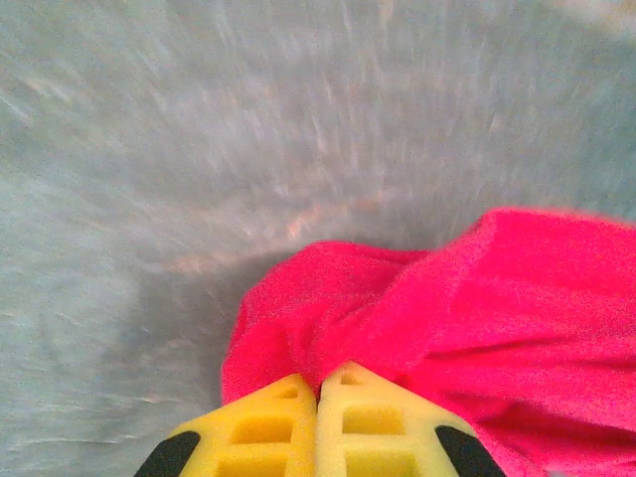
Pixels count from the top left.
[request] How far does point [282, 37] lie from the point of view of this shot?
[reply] Close to 284 mm.
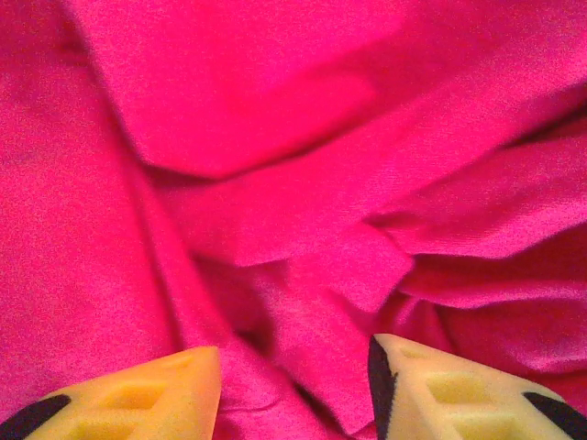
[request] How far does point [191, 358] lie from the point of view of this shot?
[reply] Close to 80 mm.
